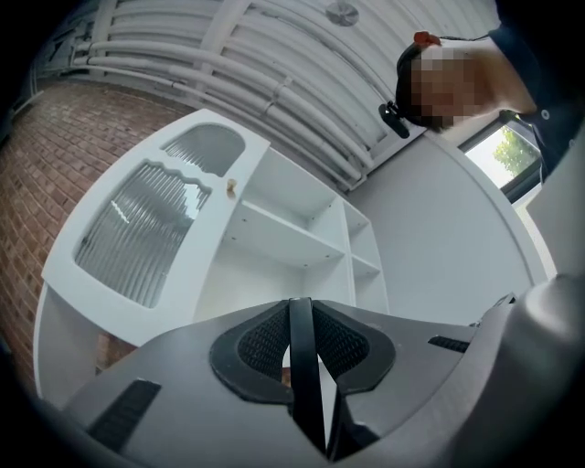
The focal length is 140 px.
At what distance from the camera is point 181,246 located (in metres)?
0.19

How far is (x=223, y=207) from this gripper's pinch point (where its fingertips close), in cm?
24.1

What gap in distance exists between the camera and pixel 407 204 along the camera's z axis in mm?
896

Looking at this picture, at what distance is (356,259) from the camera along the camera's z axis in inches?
19.92

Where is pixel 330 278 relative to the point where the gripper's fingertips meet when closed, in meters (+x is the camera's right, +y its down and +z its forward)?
(0.119, 0.115, 0.382)

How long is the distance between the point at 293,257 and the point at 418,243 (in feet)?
2.78

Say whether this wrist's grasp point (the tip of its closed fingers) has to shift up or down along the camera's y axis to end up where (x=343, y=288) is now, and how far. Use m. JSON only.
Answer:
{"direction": "down", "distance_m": 0.130}

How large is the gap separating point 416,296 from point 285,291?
786mm

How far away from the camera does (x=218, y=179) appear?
0.28m

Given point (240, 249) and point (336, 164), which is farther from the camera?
point (336, 164)

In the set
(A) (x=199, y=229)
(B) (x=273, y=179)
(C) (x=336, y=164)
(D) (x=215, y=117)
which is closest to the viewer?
(A) (x=199, y=229)

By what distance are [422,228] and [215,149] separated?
1182 millimetres

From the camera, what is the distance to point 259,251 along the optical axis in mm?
515

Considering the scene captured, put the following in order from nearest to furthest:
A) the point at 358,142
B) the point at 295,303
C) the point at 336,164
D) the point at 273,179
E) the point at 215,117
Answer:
the point at 295,303 → the point at 215,117 → the point at 273,179 → the point at 336,164 → the point at 358,142

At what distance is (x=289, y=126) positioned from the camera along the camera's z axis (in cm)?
89.3

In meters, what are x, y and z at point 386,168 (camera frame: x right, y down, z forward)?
(0.910, -0.654, 1.181)

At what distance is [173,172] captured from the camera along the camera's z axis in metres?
0.22

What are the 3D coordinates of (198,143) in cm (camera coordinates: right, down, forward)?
(-26.5, -24.3, 29.2)

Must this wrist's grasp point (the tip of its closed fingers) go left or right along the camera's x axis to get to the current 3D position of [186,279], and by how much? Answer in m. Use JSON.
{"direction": "left", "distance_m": 0.175}

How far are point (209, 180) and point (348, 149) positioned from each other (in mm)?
1120

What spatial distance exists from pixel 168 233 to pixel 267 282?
392 millimetres

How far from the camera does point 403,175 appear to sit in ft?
3.25

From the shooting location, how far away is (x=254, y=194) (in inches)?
25.73

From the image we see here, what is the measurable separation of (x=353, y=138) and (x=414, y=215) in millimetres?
988

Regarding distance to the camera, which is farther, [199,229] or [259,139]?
[259,139]

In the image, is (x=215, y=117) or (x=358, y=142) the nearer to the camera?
(x=215, y=117)

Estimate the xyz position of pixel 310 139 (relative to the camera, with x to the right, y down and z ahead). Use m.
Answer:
(0.110, -0.734, 0.957)
